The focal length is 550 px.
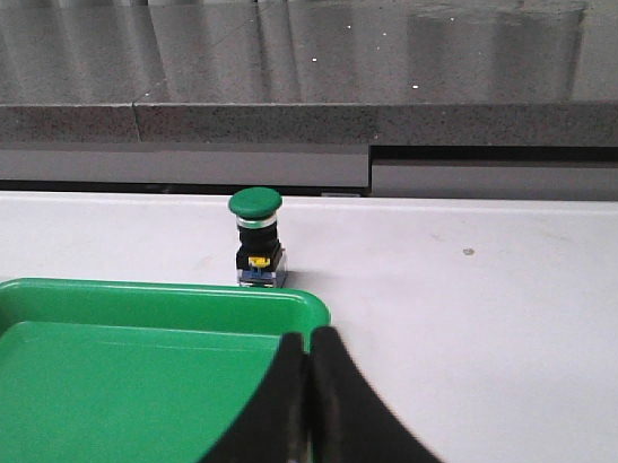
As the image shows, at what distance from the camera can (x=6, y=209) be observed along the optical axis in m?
0.567

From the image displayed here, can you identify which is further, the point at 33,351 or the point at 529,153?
the point at 529,153

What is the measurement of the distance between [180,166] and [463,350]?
1.126ft

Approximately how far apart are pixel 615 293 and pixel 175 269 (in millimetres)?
334

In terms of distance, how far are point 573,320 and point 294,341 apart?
0.333 meters

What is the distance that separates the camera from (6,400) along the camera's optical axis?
0.342 metres

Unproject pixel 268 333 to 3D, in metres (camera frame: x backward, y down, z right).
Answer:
(-0.381, 0.070, -0.028)

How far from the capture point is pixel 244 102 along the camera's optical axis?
0.515 metres

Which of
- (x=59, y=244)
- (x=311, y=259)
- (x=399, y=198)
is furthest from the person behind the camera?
(x=399, y=198)

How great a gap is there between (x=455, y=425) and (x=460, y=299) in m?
0.114

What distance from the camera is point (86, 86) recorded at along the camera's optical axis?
23.22 inches

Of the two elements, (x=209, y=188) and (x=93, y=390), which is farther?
(x=209, y=188)

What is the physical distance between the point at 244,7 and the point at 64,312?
731 millimetres

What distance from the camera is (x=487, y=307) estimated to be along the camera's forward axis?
1.303 feet

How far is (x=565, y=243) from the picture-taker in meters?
0.462

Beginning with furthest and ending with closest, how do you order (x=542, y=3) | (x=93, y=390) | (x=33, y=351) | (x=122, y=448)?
(x=542, y=3), (x=33, y=351), (x=93, y=390), (x=122, y=448)

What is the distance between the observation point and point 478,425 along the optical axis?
12.27 inches

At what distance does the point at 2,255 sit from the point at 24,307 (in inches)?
4.55

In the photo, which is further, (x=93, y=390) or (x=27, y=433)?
(x=93, y=390)

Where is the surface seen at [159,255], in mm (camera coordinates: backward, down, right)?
(-478, 21, -128)

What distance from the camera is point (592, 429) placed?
0.306m

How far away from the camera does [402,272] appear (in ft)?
1.437

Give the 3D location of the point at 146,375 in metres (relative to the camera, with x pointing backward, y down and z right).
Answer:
(-0.355, 0.091, -0.103)
